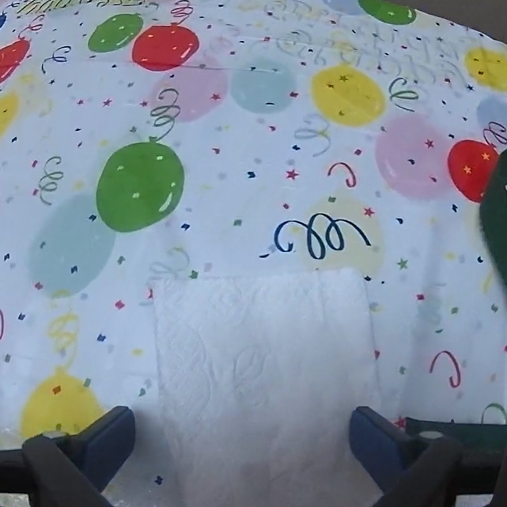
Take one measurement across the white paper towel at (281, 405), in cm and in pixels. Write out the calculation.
Actual span ≈ 8.1 cm
Edge pixels: (163, 413), (377, 400)
Span in pixels = √((377 - 163)² + (413 - 400)²) = 214 px
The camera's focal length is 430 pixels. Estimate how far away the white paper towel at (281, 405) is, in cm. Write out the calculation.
Depth = focal length × actual span / span in pixels = 430 × 8.1 / 214 = 16.3 cm
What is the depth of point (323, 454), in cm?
15.0
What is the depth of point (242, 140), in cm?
19.0
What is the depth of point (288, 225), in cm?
17.7
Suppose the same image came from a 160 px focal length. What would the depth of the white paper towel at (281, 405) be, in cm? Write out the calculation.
Depth = focal length × actual span / span in pixels = 160 × 8.1 / 214 = 6.1 cm
